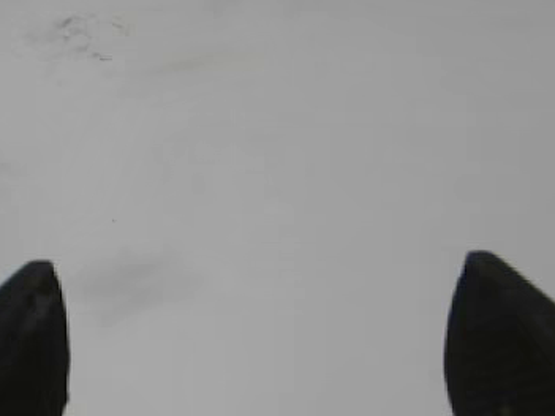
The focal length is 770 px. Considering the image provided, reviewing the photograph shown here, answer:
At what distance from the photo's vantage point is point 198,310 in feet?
1.217

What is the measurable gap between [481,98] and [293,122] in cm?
10.7

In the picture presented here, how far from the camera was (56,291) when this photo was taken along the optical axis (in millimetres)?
113

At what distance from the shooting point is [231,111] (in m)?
0.438

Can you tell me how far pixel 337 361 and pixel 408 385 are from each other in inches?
1.28

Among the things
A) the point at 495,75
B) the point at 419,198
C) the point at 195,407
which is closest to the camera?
the point at 195,407

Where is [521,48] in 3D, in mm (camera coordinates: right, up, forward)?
(144, 94, 456)

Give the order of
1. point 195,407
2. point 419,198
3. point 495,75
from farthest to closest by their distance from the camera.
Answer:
point 495,75
point 419,198
point 195,407

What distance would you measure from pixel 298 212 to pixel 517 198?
112 millimetres

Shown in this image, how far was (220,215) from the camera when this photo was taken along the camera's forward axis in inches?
15.73

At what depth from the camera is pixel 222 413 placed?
1.127 feet

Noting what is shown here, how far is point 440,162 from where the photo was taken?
0.413m

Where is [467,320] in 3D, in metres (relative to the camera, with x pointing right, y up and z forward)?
(0.028, -0.016, 0.115)

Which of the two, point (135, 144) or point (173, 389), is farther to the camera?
point (135, 144)

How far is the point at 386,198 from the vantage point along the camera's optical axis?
402mm

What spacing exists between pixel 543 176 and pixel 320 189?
4.55 inches

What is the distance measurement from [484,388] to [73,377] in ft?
0.912

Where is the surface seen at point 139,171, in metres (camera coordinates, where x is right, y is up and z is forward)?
(-0.074, 0.020, 0.418)

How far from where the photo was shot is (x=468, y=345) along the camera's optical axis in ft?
0.376

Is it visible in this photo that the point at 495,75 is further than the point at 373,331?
Yes

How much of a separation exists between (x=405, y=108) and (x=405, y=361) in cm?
15.0

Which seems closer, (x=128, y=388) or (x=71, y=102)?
(x=128, y=388)

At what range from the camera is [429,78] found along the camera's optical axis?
0.447 m
